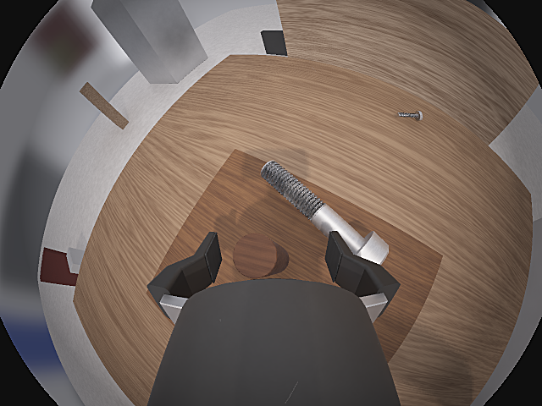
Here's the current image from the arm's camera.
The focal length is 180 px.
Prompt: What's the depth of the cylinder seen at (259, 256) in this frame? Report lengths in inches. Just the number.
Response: 3.9

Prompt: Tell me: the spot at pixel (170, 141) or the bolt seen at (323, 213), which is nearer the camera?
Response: bolt seen at (323, 213)

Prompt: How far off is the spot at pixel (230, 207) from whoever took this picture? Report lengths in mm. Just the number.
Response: 183

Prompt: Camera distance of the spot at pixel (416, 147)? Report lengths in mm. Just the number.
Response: 163

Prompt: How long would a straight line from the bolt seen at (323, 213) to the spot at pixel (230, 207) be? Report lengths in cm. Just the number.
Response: 9.5

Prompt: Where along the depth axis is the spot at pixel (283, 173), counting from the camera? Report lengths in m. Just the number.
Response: 0.155

